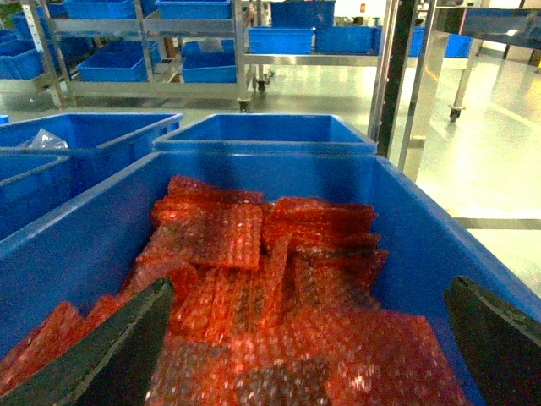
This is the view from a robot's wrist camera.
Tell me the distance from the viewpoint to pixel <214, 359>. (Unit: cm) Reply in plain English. Pixel <214, 359> has a depth from the camera of 23.6 centimeters.
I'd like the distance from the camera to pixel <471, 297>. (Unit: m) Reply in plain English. In this image, the depth of pixel <471, 297> is roughly 0.090 meters.
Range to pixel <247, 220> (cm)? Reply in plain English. The estimated depth of pixel <247, 220> from the camera is 42.4 centimeters.
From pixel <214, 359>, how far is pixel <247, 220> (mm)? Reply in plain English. A straight line from pixel <214, 359> to pixel <247, 220> would be 209 millimeters long.
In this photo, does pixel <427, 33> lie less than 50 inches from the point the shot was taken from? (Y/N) Y
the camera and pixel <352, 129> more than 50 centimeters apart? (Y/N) Y
